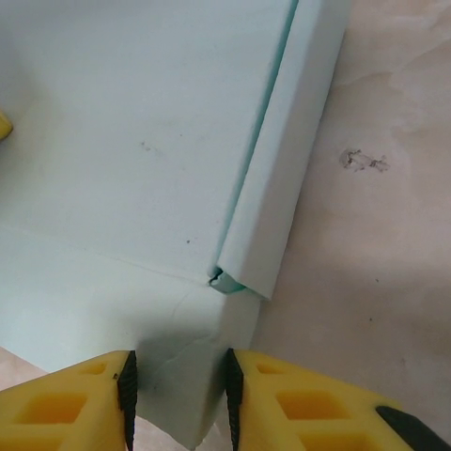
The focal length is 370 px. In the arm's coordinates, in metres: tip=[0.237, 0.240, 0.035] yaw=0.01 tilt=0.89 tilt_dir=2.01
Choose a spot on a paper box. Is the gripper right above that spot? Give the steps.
Paper box: pixel (114, 140)
Going straight down, the gripper lands at: (183, 369)
Gap right in the image ~ -0.015 m
Gap up in the image ~ 0.063 m
Image right, in the arm's axes = (cos(yaw), sin(yaw)) = (cos(0.01), sin(0.01)) = (1.000, 0.010)
Image up, in the arm's axes = (-sin(yaw), cos(yaw)) = (-0.010, 1.000)
Move = gap right * image right + gap up * image up = -0.015 * (1.000, 0.010) + 0.063 * (-0.010, 1.000) = (-0.016, 0.063) m
New position = tip + move = (0.237, 0.240) + (-0.016, 0.063) = (0.221, 0.303) m
Length of the move = sqrt((-0.016)**2 + 0.063**2) = 0.065 m
Lined up (within 0.02 m)? 0.065 >= 0.02, so no
